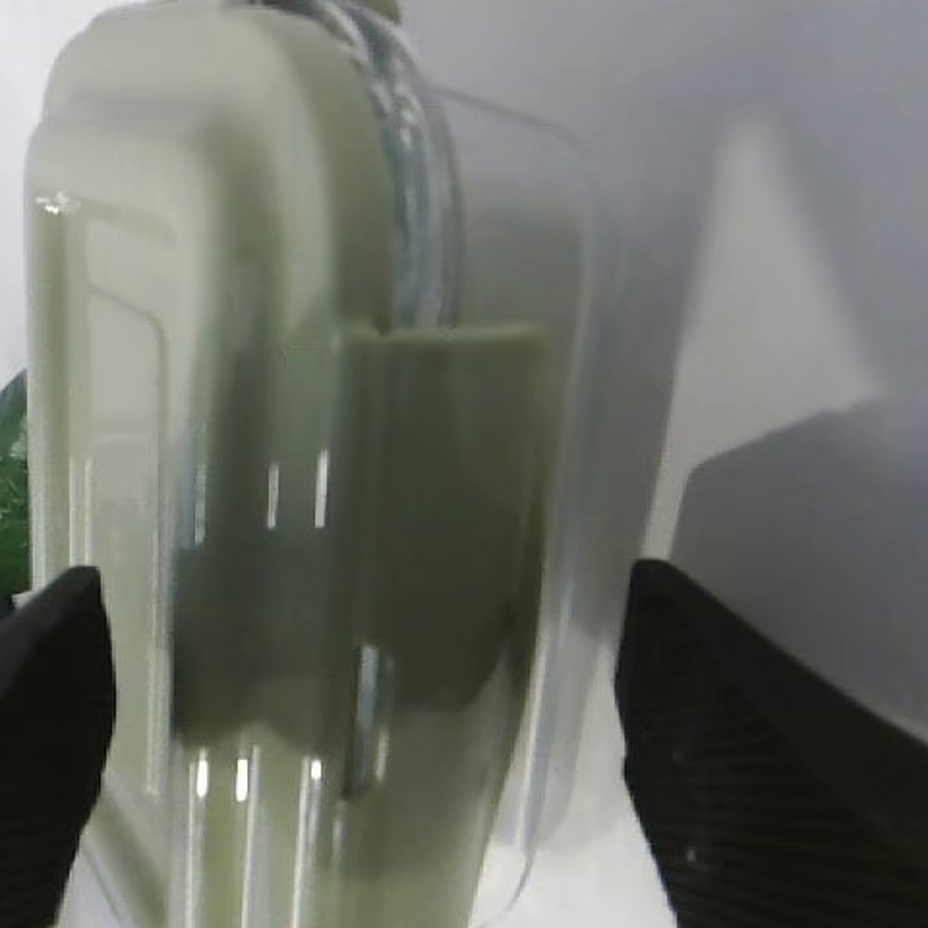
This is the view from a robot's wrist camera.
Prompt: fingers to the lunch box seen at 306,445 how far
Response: 34 millimeters

